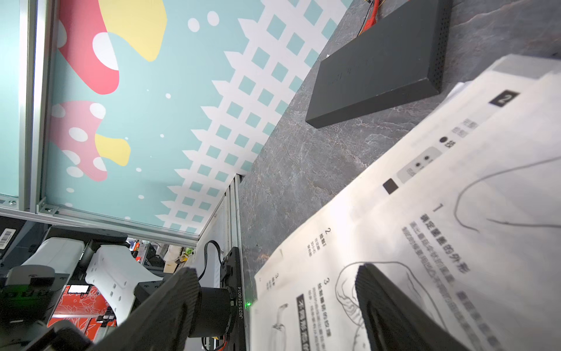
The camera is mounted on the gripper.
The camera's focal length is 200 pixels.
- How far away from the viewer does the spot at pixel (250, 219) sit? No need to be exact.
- ~16 in
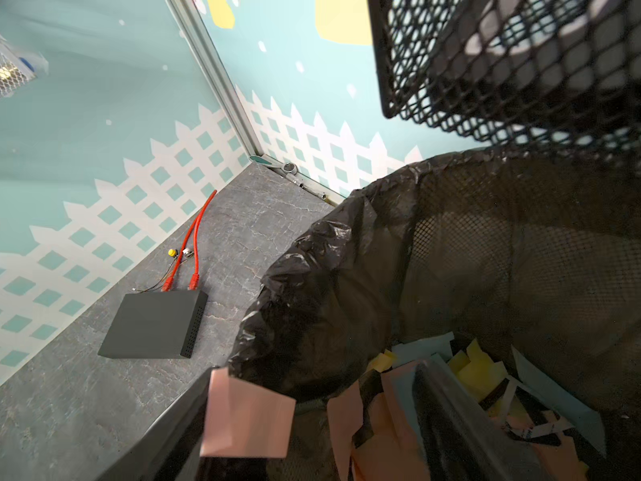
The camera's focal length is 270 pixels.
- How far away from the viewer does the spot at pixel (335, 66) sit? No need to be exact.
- ~14 in
